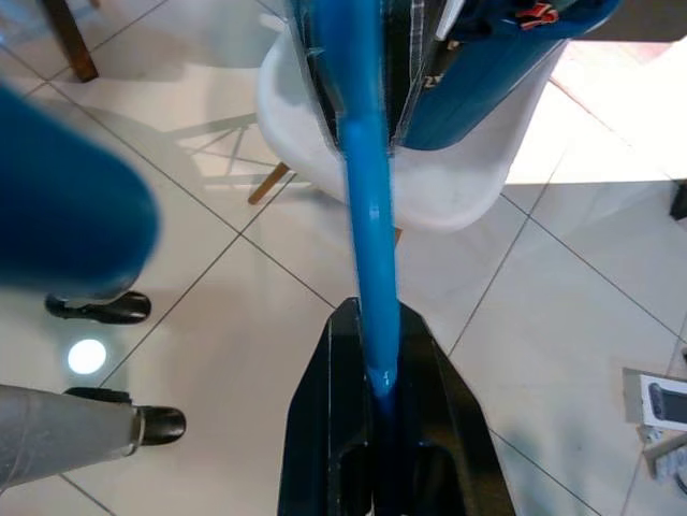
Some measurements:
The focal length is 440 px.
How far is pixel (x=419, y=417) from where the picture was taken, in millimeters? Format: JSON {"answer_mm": 66}
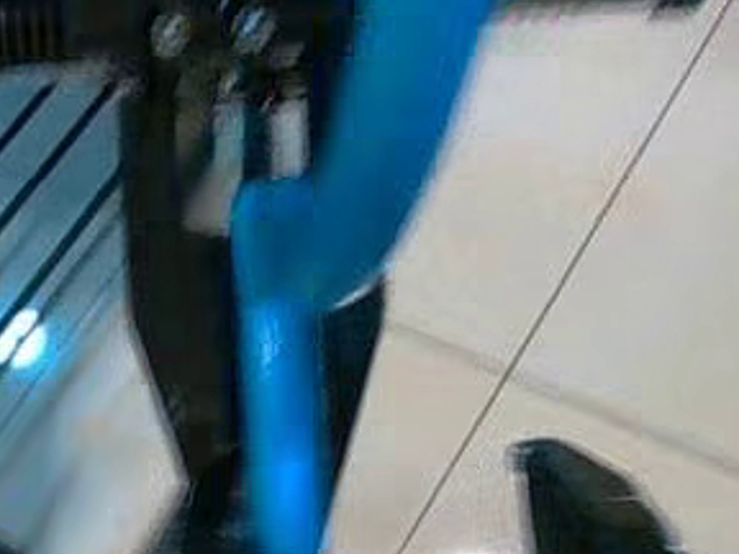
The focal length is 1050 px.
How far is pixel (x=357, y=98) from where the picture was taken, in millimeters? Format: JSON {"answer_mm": 79}
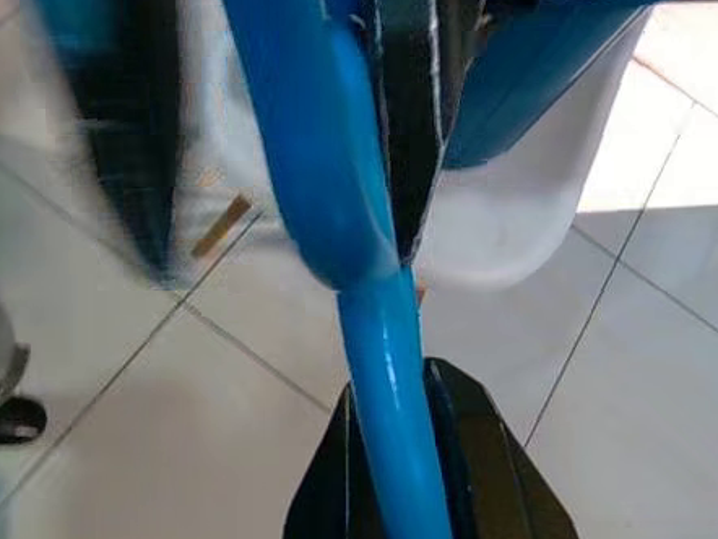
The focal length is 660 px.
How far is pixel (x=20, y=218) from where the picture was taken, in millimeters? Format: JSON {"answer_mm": 947}
